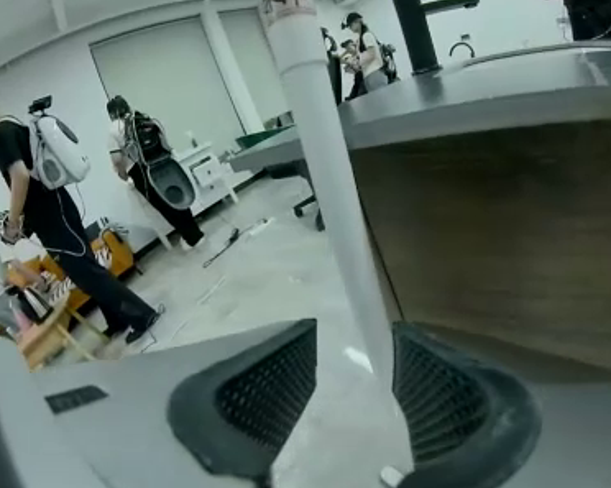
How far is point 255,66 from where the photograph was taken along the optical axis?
3222mm

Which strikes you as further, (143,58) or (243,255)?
(143,58)

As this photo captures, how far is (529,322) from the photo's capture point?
148 mm

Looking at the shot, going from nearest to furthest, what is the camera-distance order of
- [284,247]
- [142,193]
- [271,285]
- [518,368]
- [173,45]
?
[518,368]
[271,285]
[284,247]
[142,193]
[173,45]

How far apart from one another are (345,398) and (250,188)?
9.776 feet

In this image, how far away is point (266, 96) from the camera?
346.9cm

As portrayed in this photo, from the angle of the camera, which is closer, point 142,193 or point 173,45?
point 142,193

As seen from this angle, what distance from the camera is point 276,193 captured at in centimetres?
266.8

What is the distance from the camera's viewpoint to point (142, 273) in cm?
238.4

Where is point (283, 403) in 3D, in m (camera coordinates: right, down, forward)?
(-0.010, 0.060, 0.090)

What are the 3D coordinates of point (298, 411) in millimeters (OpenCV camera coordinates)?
(-5, 69, 98)

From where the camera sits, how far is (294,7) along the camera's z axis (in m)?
0.067

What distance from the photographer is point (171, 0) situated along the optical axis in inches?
80.89

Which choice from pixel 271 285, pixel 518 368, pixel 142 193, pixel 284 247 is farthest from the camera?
pixel 142 193

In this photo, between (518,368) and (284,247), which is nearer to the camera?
(518,368)

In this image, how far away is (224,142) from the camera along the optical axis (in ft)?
10.790

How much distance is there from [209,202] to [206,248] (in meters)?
0.761

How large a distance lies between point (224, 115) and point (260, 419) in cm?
378.7

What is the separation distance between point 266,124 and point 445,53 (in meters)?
3.399

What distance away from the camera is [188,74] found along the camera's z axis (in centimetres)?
274.7

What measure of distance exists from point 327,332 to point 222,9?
4118 mm

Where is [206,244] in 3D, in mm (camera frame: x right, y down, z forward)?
(-917, 16, 2314)

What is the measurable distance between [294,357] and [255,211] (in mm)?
2462
